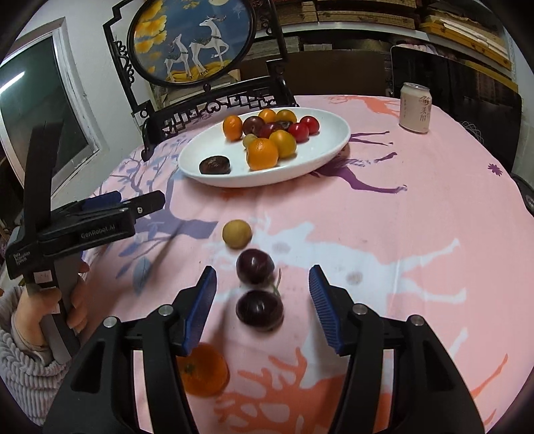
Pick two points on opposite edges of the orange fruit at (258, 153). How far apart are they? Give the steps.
Real span ≈ 3.7 cm
Opposite edges: (246, 156), (277, 151)
Span in pixels = √((277 - 246)² + (156 - 151)²) = 31 px
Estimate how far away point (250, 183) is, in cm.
20.8
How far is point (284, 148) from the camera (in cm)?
24.3
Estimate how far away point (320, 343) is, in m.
0.113
